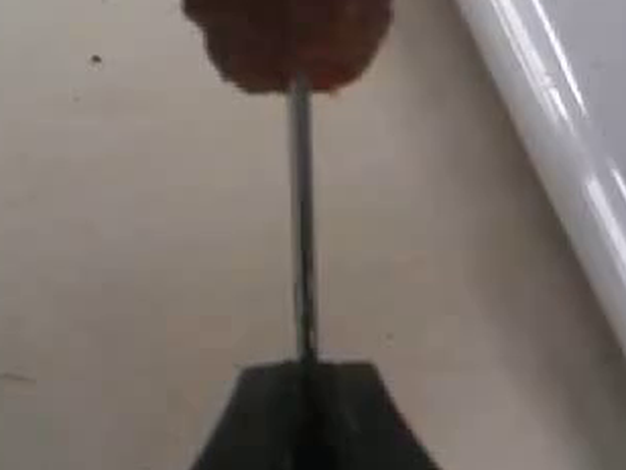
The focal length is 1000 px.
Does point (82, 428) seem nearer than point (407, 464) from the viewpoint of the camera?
No

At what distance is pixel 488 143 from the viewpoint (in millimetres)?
212

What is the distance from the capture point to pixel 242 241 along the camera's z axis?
0.669ft

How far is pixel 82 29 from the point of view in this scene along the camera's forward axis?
0.201 meters

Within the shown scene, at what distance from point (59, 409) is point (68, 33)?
2.95 inches

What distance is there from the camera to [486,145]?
0.212 metres

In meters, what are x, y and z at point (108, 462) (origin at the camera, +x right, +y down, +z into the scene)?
(-0.040, 0.044, 0.199)

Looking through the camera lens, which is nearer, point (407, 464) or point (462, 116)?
point (407, 464)

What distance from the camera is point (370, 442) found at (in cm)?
9.6

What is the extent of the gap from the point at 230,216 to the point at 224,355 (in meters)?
0.028

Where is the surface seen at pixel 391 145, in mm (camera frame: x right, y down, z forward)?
(16, -19, 209)

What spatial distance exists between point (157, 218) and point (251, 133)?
2.6 cm

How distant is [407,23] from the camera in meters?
0.210

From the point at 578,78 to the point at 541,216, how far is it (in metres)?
0.031

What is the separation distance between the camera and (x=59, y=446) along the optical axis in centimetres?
19.8

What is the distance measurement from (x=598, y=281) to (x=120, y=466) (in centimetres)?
10.3

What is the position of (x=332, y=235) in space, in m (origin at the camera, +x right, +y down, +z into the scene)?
(0.004, 0.000, 0.207)

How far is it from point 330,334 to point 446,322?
0.080 ft

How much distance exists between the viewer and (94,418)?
19.9 cm

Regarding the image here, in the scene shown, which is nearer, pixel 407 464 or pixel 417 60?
pixel 407 464

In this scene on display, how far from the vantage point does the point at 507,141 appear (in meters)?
0.212
